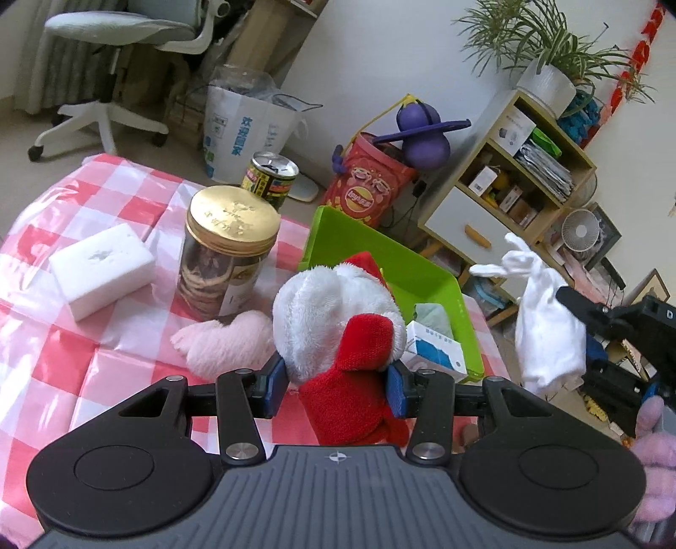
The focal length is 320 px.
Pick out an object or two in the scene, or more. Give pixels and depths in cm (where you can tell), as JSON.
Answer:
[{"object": "pink fluffy cloth", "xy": [224, 342], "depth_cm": 23.5}, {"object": "blue-and-white carton", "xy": [435, 351], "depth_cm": 25.9}, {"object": "gold-lidded cookie jar", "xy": [230, 258], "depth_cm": 24.0}, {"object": "white sponge block", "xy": [102, 270], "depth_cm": 22.5}, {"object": "checked tabletop", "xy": [64, 338]}, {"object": "green bin", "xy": [380, 262]}]

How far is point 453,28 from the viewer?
834 mm

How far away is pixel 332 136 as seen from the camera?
1.226 metres

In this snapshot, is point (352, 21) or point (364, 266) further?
point (352, 21)

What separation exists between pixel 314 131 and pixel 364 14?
0.568 meters

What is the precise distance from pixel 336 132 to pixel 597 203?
47.07 inches

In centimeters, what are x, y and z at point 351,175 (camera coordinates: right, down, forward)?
(4.9, -39.1, 107.6)

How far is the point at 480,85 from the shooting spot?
93.6 cm

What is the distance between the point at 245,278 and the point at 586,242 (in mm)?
1314

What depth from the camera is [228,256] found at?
239 millimetres

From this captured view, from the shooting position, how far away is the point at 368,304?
141 millimetres

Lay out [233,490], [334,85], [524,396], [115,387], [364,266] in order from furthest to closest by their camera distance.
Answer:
[334,85]
[115,387]
[364,266]
[524,396]
[233,490]

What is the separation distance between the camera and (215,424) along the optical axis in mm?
226

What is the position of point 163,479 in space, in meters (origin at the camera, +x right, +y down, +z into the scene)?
(-0.033, 0.037, 0.046)

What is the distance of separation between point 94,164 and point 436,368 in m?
0.521

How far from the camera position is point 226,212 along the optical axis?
247 mm

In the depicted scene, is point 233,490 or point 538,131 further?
point 538,131

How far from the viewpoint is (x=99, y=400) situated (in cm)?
18.4
